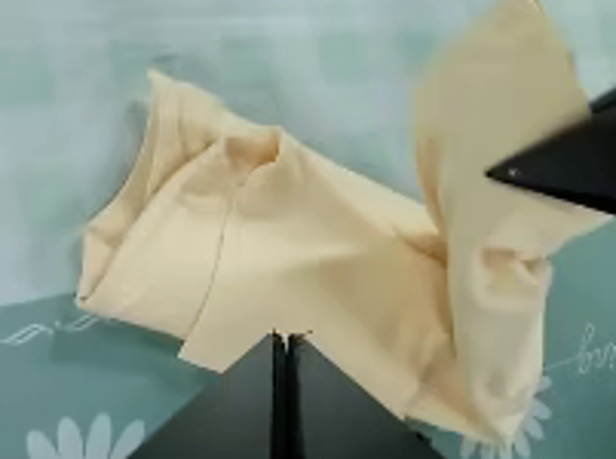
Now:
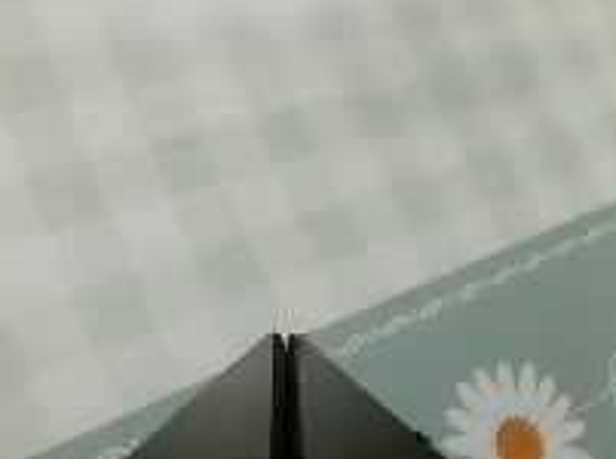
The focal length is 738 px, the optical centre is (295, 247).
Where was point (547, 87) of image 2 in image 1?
[580, 62]
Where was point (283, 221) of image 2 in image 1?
[328, 133]
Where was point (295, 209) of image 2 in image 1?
[341, 125]
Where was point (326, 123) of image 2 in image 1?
[379, 54]
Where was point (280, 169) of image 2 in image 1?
[333, 86]
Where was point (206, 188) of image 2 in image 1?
[266, 89]
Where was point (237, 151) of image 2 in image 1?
[298, 62]
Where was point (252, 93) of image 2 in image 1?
[319, 12]
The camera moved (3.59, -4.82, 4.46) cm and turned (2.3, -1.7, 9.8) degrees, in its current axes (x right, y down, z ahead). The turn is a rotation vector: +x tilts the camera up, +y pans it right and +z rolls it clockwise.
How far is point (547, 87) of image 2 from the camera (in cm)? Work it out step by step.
In image 1: (580, 62)
Lens distortion: small
Without the rotation = (580, 62) rotated by (-2.3, 1.7, -9.8) degrees = (569, 44)
Disparity in y = 44 - 87 = -43 px
Pixels from centre = 44 - 247 = -203 px
Depth = (focal length * move down - pixels from centre * move ahead) / disparity = (738 * (-4.82) - (-203) * 4.46) / (-43) = (-3557.16 - (-905.38)) / (-43) = -2651.78 / (-43) = 61.7 cm
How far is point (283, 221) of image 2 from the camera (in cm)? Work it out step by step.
In image 1: (328, 133)
Lens distortion: small
Without the rotation = (328, 133) rotated by (-2.3, 1.7, -9.8) degrees = (332, 157)
Disparity in y = 157 - 221 = -64 px
Pixels from centre = 157 - 247 = -90 px
Depth = (focal length * move down - pixels from centre * move ahead) / disparity = (738 * (-4.82) - (-90) * 4.46) / (-64) = (-3557.16 - (-401.4)) / (-64) = -3155.76 / (-64) = 49.3 cm
